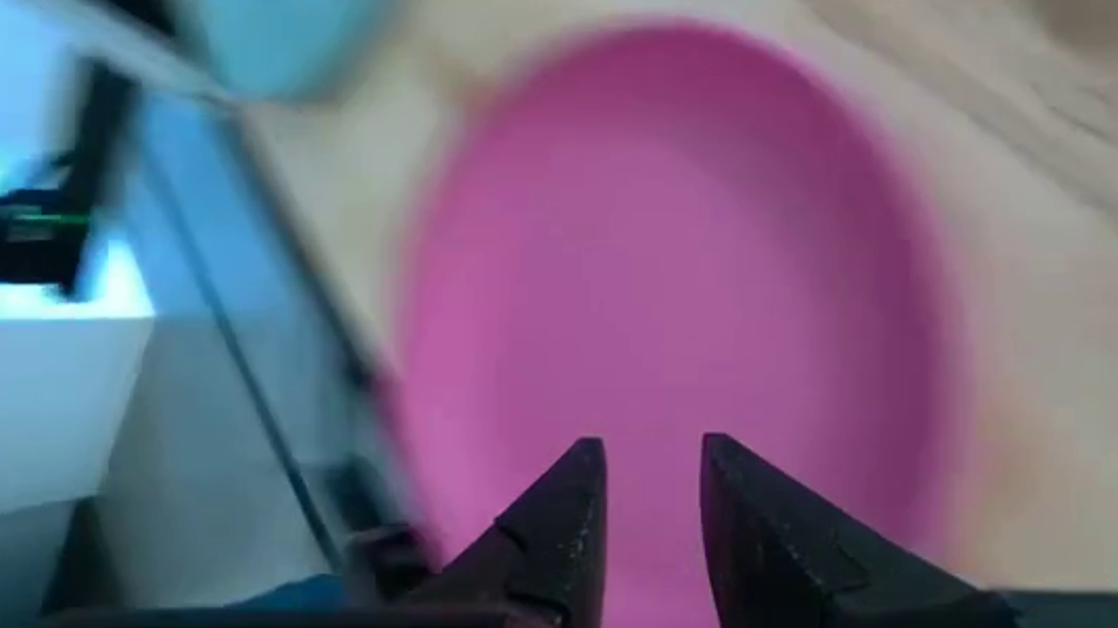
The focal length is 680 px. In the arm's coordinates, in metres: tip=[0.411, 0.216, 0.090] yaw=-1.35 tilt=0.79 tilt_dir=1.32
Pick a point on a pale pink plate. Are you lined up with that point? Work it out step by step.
Pale pink plate: at (674, 286)
Where the gripper would land if it went straight down: (854, 414)
Offset right in the image ≈ -0.058 m
Offset up in the image ≈ 0.035 m
Image right, in the arm's axes = (cos(yaw), sin(yaw)) = (cos(-1.35), sin(-1.35)) = (0.219, -0.976)
Image up, in the arm's axes = (-sin(yaw), cos(yaw)) = (0.976, 0.219)
Move = offset right × image right + offset up × image up = -0.058 × (0.219, -0.976) + 0.035 × (0.976, 0.219) = (0.021, 0.064) m
New position = tip + move = (0.411, 0.216) + (0.021, 0.064) = (0.432, 0.280) m
Length of the move = √(0.021² + 0.064²) = 0.067 m
Lined up (within 0.02 m)? 0.067 ≥ 0.02, so no
